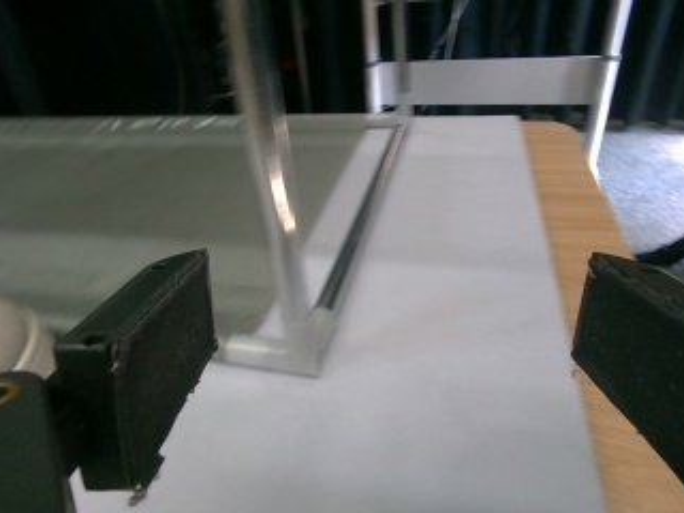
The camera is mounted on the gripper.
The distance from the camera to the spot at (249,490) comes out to 13.5 cm.
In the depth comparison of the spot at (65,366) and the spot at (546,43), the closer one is the spot at (65,366).
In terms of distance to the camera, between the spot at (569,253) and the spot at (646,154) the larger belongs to the spot at (646,154).
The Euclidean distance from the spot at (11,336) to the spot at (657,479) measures 21.1 cm.
